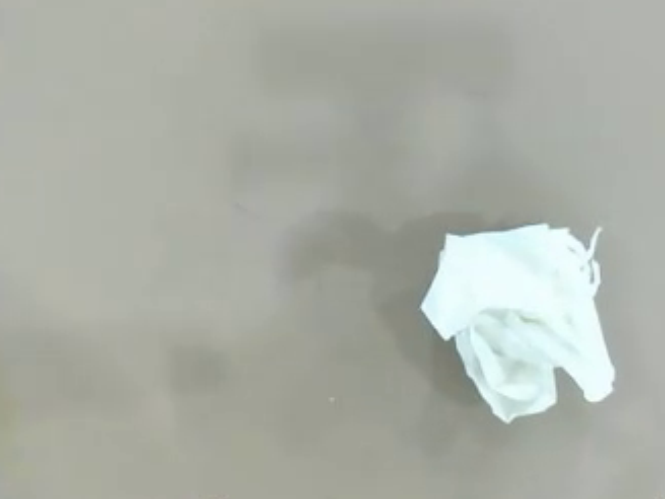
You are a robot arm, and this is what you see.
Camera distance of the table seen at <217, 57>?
9 in.
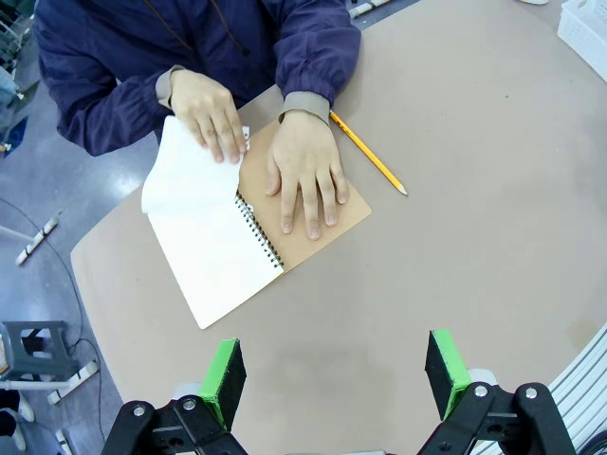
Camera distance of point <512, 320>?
14 in.
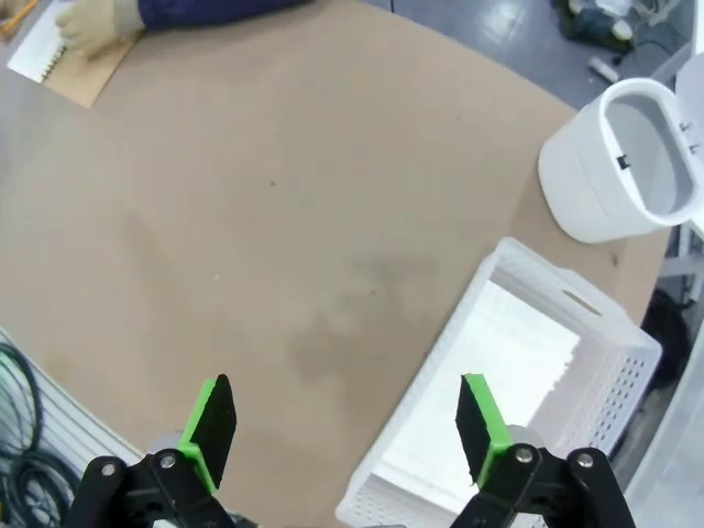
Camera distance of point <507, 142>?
16 in.
